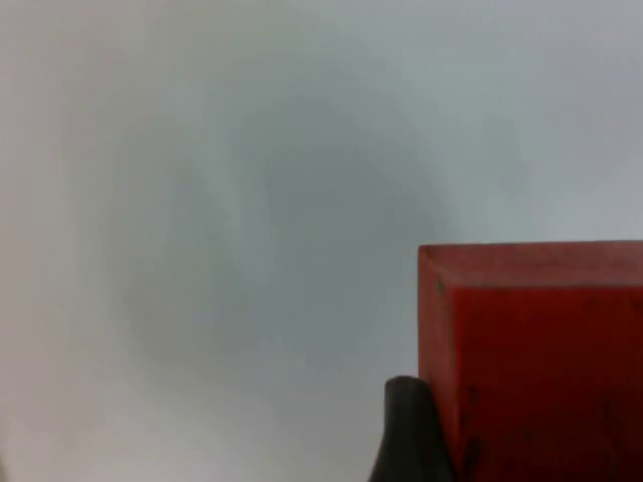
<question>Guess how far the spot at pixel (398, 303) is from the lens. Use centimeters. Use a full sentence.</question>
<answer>The distance between the lens and the spot at pixel (398, 303) is 23.9 centimeters.</answer>
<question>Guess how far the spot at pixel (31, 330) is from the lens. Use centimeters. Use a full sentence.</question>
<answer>The distance between the lens and the spot at pixel (31, 330) is 24.2 centimeters.</answer>
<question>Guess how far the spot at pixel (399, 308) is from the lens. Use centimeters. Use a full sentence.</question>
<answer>The distance between the lens and the spot at pixel (399, 308) is 23.8 centimeters.</answer>
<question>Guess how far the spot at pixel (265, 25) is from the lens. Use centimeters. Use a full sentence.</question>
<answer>The distance between the lens and the spot at pixel (265, 25) is 25.0 centimeters.</answer>
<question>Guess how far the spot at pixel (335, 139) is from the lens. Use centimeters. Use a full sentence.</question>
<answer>The distance between the lens and the spot at pixel (335, 139) is 24.6 centimeters.</answer>
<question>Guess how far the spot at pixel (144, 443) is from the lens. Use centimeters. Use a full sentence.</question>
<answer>The distance between the lens and the spot at pixel (144, 443) is 23.6 centimeters.</answer>
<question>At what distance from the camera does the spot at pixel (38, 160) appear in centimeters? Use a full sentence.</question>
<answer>The distance between the lens and the spot at pixel (38, 160) is 24.8 centimeters.</answer>
